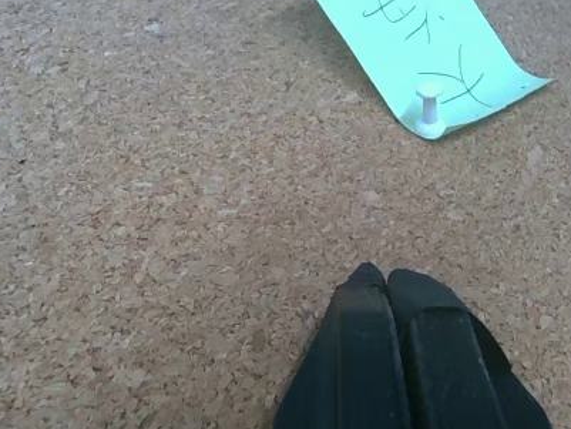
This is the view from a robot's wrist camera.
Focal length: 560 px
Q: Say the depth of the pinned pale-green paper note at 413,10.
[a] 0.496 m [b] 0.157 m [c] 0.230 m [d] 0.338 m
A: [b]
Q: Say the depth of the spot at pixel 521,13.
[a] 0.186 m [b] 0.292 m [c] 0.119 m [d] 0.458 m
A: [a]
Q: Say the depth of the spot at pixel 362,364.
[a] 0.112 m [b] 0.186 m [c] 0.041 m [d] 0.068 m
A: [d]
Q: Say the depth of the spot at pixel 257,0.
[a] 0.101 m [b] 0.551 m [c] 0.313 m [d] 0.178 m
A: [d]
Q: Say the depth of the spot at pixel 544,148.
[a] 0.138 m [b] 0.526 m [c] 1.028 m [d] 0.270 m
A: [a]
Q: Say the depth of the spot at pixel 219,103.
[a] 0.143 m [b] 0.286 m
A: [a]
